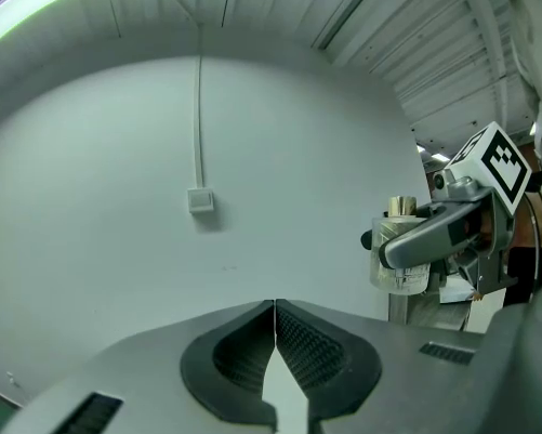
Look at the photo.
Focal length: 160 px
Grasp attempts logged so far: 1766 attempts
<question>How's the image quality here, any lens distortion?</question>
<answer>Yes, it has strong fisheye distortion and is a bit soft, but the main items are still readable.</answer>
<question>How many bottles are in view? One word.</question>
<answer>One</answer>
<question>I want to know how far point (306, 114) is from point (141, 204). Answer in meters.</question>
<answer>0.899 m</answer>
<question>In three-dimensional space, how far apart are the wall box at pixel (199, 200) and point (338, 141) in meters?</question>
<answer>0.804 m</answer>
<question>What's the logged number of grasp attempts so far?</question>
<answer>1766 grasp attempts have been logged so far.</answer>
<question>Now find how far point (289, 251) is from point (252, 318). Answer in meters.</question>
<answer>0.613 m</answer>
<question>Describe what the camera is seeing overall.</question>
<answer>A wide-angle view of a mostly blank white wall under a ribbed ceiling, with dark gripper jaws at the bottom of the frame. On the right, another gripper with a black-and-white marker cube holds a clear bottle with a gold cap. A small white box with a conduit running up from it is mounted on the wall.</answer>
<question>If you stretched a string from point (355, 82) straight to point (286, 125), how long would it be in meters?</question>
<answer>0.967 m</answer>
